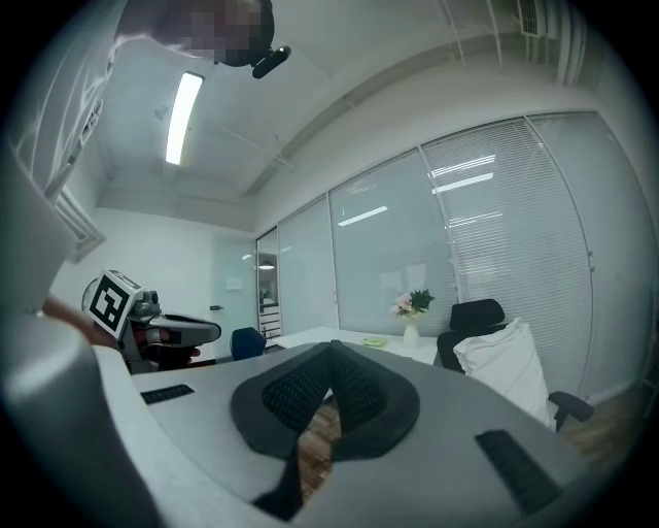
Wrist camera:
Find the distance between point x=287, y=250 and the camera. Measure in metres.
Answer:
2.18
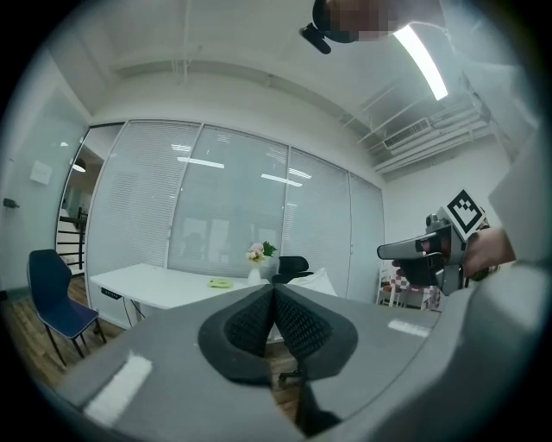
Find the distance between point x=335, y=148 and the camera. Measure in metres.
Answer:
1.88
